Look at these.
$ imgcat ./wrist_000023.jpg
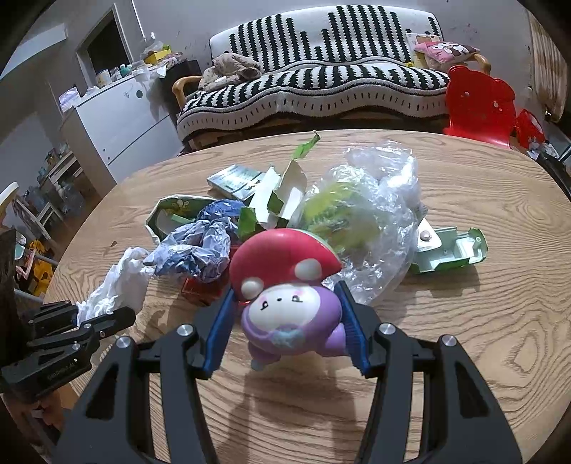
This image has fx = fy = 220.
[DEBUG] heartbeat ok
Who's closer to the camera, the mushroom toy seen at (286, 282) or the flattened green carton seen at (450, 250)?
The mushroom toy is the nearer one.
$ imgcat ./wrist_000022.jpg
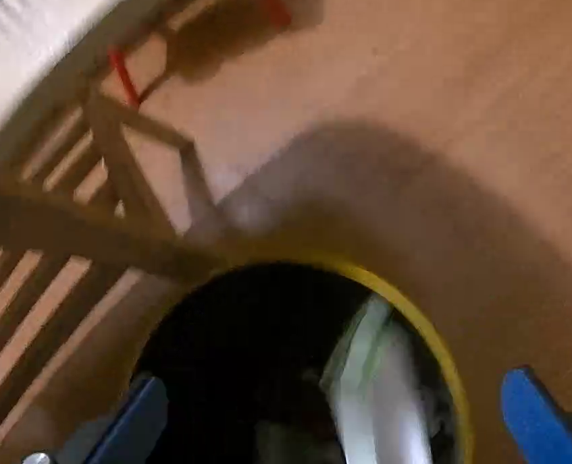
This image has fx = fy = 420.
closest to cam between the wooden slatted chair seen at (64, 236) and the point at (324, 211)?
The wooden slatted chair seen at (64, 236), I think.
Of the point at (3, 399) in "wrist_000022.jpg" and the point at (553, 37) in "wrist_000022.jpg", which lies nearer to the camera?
The closer one is the point at (3, 399) in "wrist_000022.jpg".
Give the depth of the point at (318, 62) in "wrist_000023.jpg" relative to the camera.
39.4 inches, roughly.
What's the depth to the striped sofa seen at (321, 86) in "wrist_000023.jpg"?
That's 29.5 inches.
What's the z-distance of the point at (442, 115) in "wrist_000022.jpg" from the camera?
The point at (442, 115) in "wrist_000022.jpg" sits about 23.6 inches away.
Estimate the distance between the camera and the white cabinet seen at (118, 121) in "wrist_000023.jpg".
I'd estimate 37.0 inches.
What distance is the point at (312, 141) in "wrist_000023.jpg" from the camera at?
It's about 8.4 inches away.
